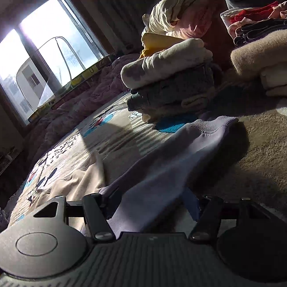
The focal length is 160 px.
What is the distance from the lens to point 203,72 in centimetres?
30.1

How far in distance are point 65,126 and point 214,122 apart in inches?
57.52

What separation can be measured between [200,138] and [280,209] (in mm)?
151

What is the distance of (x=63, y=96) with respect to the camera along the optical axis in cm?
163.8

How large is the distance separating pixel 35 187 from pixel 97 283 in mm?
780

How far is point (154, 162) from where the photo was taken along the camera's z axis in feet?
0.82

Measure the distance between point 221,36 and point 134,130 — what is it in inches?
17.29

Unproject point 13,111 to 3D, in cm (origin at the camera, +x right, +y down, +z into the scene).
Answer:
(-164.2, -41.7, 156.5)

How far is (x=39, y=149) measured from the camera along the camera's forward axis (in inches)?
55.89

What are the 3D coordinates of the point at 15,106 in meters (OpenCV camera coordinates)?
(-1.618, -0.481, 1.562)

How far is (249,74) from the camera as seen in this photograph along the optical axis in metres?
0.21

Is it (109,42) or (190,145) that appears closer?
(190,145)

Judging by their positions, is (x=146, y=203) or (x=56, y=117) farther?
(x=56, y=117)

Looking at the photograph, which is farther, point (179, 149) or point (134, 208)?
point (179, 149)

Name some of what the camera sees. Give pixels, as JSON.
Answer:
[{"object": "lavender sleeve", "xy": [171, 159]}]

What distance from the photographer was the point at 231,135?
21.2cm

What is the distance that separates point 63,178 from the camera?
458mm

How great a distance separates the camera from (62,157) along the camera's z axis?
2.201 ft
